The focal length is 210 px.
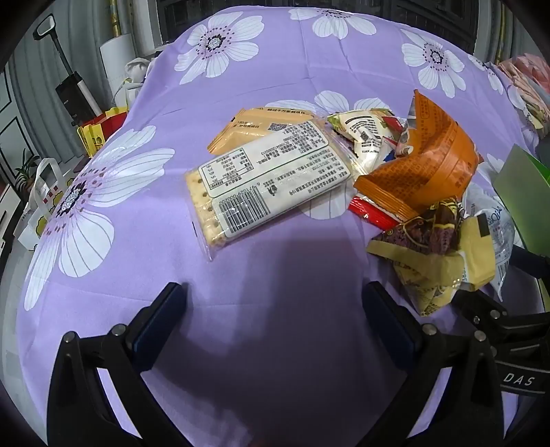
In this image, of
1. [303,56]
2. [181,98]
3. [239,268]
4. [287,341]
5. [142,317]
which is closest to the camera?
[142,317]

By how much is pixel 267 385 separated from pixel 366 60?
0.57m

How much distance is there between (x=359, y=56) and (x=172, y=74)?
17.91 inches

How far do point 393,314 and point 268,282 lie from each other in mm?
66

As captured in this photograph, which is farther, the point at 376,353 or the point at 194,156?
the point at 194,156

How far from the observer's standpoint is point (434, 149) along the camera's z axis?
0.09 metres

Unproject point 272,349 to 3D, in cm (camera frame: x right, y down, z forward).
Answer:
(-0.2, 6.0, 8.9)

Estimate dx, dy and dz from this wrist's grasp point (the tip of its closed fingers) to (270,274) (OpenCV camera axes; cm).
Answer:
(-0.3, -0.7, -1.7)

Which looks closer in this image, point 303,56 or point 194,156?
point 194,156

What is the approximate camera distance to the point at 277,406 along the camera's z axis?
71mm

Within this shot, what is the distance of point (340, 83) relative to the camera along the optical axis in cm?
31.8

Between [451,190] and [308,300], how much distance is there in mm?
102

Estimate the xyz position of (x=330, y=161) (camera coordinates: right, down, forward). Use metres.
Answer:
(0.035, -0.041, 0.127)

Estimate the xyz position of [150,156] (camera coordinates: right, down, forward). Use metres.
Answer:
(-0.131, -0.071, 0.183)

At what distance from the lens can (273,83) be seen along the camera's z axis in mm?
311

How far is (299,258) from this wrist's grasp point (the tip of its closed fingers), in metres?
0.02

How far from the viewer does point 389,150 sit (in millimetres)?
150

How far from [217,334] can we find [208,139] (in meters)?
0.18

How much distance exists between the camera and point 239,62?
0.37 metres

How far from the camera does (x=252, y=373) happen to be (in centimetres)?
8.1

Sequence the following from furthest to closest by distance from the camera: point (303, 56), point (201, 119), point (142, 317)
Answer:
point (303, 56)
point (201, 119)
point (142, 317)

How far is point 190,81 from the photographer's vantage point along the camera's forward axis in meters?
0.38

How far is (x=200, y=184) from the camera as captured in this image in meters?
0.13

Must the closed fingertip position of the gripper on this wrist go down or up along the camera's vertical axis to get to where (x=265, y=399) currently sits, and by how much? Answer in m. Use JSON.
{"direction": "down", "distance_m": 0.046}

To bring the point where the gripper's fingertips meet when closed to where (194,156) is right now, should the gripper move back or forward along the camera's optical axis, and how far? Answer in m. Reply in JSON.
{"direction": "forward", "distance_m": 0.050}

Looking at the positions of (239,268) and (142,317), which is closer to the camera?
(142,317)

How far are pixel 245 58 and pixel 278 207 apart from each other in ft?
1.48
